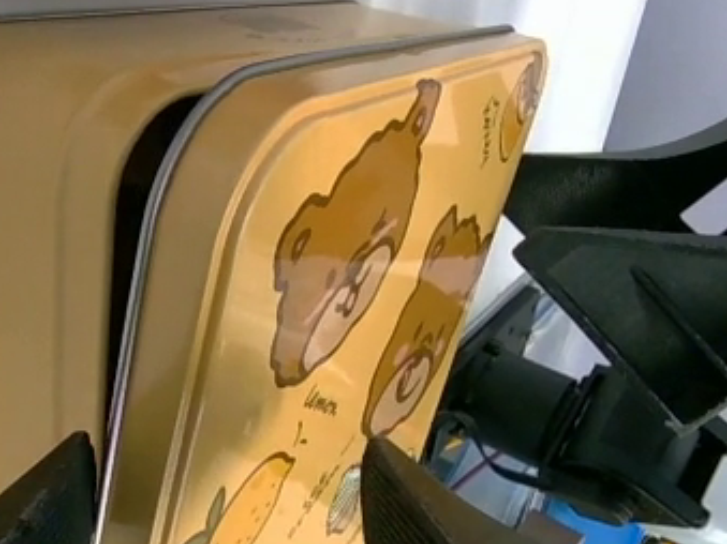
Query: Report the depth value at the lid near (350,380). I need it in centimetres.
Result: 19.3 cm
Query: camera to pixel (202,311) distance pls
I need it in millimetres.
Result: 125 mm
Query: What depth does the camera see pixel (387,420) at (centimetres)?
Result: 23.5 cm
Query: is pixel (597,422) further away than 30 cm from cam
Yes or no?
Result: yes
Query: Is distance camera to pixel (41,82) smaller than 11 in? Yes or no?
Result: yes
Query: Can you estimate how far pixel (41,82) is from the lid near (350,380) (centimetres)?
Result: 9.4 cm
